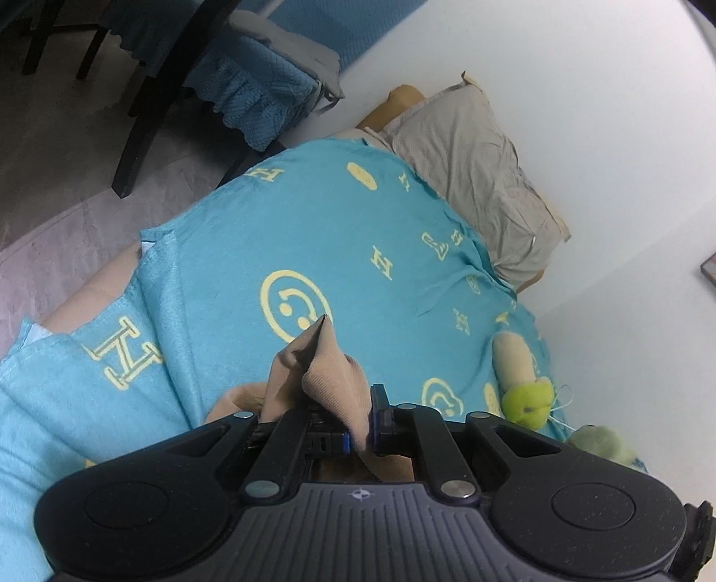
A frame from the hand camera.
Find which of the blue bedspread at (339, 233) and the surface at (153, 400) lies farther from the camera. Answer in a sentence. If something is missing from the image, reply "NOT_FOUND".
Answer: As for the blue bedspread at (339, 233) and the surface at (153, 400), the farther away is the blue bedspread at (339, 233).
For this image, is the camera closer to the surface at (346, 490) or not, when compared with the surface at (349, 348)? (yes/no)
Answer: yes
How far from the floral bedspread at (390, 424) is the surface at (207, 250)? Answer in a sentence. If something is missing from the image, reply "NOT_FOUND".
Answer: NOT_FOUND
